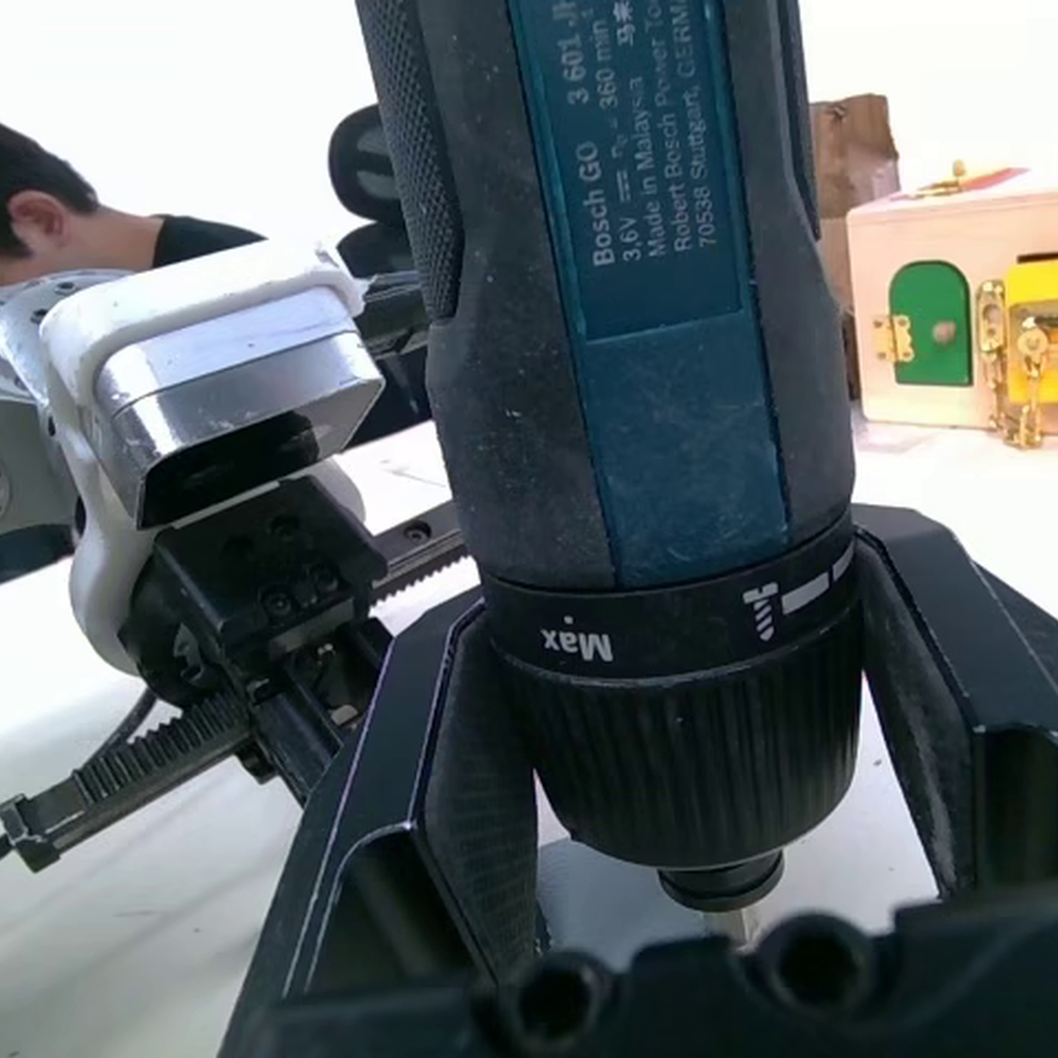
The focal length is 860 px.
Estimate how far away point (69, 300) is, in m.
0.12
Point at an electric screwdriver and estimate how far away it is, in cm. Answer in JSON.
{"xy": [600, 155], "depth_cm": 6.2}
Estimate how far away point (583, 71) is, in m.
0.06
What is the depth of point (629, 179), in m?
0.06
